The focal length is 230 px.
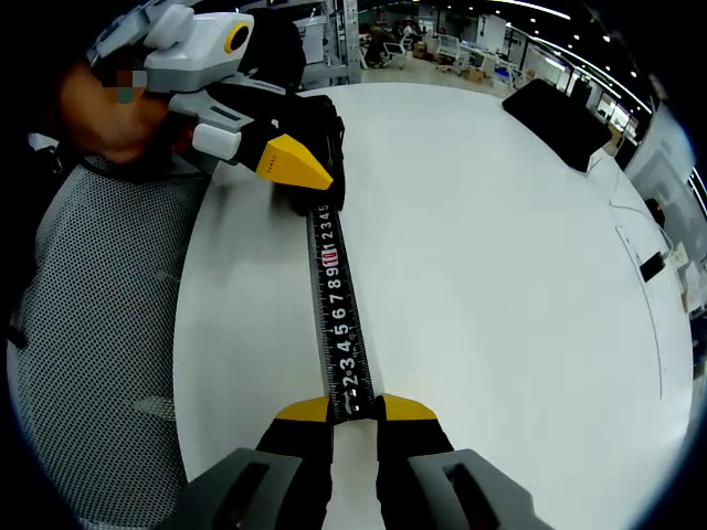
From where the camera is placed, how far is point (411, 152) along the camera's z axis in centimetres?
22.3

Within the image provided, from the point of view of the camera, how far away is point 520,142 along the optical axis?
24.9 cm

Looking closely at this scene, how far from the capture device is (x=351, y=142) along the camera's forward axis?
23.5 centimetres

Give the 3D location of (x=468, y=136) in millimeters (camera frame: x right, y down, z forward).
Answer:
(152, -194, 245)

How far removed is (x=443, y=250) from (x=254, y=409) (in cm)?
17.4

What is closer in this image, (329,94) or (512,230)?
(512,230)

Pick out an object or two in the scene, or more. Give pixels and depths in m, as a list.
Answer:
- blade (334, 299): 0.130 m

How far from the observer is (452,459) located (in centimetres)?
4.8

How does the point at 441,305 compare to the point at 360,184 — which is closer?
the point at 441,305

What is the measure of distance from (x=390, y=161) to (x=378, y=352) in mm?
184

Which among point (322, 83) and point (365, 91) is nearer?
point (365, 91)

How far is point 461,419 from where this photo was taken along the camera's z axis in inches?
4.59

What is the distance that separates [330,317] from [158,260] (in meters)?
0.190

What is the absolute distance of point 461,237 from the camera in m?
0.173

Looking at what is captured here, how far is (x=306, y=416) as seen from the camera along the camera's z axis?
0.080 m

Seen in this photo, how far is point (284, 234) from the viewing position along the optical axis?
18.0 cm

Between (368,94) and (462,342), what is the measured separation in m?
0.412

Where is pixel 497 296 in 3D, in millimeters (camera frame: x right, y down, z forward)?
(105, 12, 150)
